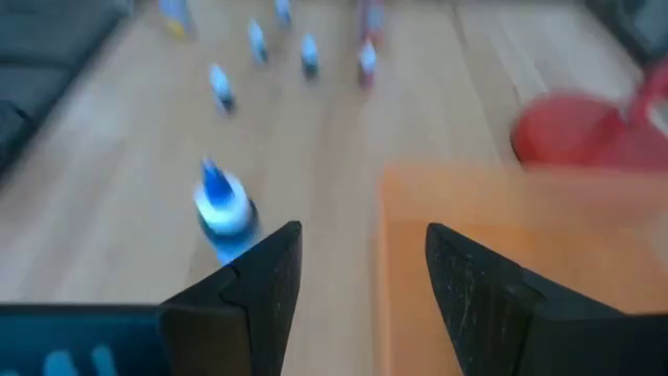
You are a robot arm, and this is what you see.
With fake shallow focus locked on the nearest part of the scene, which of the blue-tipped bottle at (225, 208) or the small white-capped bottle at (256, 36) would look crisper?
The blue-tipped bottle
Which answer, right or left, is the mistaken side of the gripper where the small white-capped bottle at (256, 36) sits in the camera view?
Right
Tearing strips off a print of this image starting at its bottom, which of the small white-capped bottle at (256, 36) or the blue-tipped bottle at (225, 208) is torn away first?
The blue-tipped bottle
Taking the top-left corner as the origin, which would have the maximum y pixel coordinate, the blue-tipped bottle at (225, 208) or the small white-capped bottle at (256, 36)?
The blue-tipped bottle
